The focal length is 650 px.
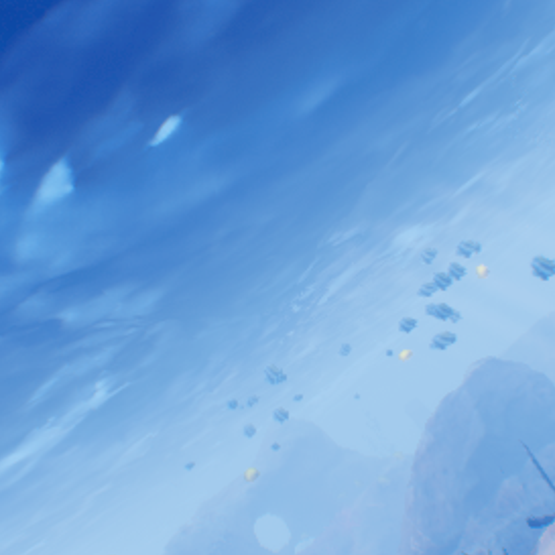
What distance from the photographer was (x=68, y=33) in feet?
29.5

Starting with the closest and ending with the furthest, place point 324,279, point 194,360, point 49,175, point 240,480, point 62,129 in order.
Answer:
point 62,129, point 49,175, point 194,360, point 324,279, point 240,480

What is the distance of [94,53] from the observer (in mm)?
9583

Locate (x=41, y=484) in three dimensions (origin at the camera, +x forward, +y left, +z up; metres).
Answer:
(27.49, 9.75, -8.68)

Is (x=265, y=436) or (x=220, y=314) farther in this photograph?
(x=265, y=436)

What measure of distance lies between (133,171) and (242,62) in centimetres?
292

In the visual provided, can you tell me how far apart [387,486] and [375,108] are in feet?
71.3

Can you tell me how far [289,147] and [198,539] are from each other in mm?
21246

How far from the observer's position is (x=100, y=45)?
9525mm

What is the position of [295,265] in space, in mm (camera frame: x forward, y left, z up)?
(23855, -734, 423)

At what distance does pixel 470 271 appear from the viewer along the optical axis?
57.8m

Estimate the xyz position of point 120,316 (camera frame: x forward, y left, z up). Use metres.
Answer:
(17.93, 4.20, -1.07)

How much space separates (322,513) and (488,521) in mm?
20022

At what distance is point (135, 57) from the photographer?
33.2ft

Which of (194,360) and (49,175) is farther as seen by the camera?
(194,360)

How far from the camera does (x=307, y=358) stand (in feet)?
140

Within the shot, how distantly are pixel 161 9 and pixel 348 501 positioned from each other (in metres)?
29.3

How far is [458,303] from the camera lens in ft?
252

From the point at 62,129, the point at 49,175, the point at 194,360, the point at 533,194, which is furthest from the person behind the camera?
the point at 533,194

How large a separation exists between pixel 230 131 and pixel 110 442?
63.5 ft

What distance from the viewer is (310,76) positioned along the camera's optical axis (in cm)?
1361

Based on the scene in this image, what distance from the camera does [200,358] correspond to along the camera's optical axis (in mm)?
26417

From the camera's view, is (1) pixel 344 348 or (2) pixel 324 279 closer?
(1) pixel 344 348
